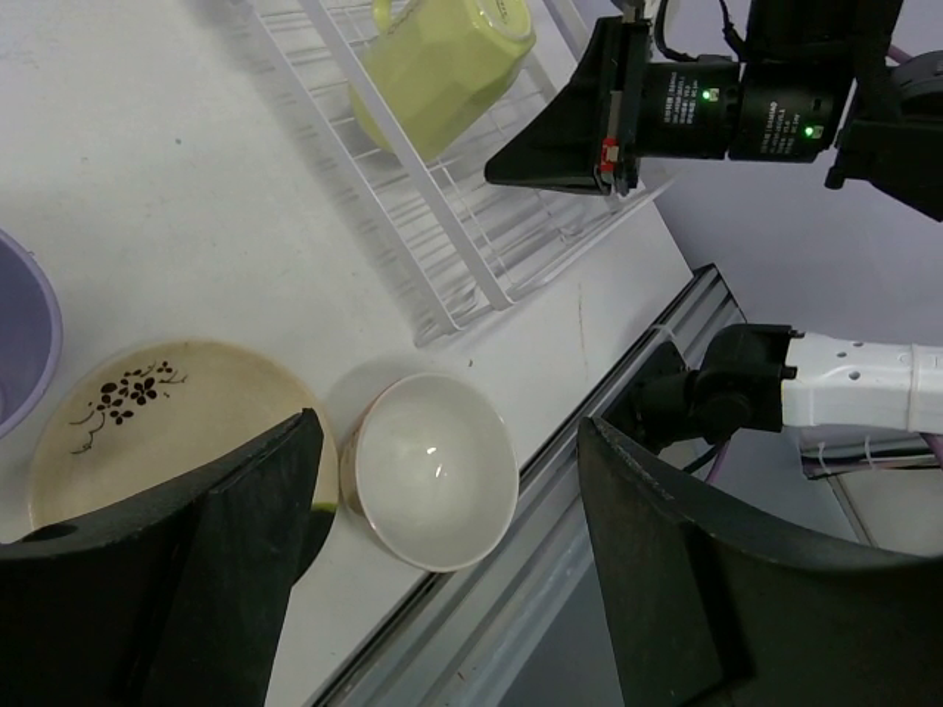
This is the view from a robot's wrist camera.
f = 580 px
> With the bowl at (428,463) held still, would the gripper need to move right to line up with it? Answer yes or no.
No
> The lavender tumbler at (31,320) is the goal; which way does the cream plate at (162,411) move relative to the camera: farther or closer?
closer
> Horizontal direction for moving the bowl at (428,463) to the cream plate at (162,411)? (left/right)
left
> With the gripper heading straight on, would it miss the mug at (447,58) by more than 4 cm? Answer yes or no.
No
